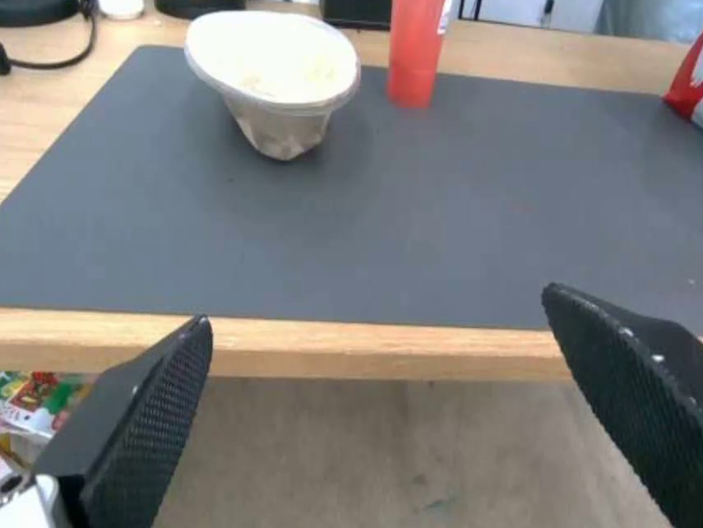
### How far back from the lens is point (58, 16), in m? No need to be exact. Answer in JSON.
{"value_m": 0.58}

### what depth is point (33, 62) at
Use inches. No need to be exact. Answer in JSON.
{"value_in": 18}

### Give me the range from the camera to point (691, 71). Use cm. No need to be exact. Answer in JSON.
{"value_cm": 56}

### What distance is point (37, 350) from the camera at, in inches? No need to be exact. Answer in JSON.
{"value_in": 10}

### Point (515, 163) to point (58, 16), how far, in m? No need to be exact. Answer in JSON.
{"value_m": 0.66}

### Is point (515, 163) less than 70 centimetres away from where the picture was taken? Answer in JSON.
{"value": true}

